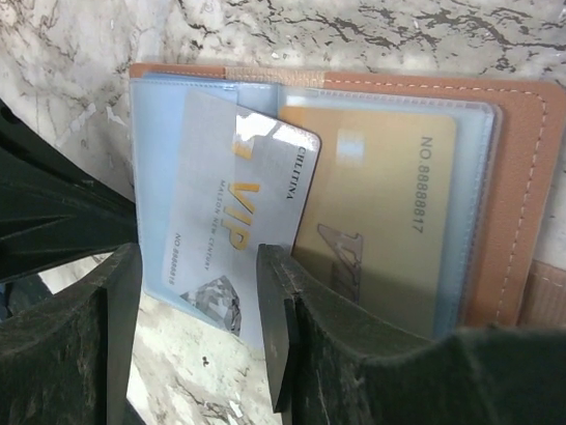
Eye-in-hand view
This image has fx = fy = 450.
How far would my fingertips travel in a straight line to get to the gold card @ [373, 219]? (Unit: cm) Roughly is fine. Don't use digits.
six centimetres
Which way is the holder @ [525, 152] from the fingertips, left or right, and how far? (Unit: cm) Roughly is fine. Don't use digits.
seven centimetres right
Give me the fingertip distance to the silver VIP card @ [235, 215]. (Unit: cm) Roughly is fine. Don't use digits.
two centimetres
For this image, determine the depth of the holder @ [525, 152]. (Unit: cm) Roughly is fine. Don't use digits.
ten centimetres
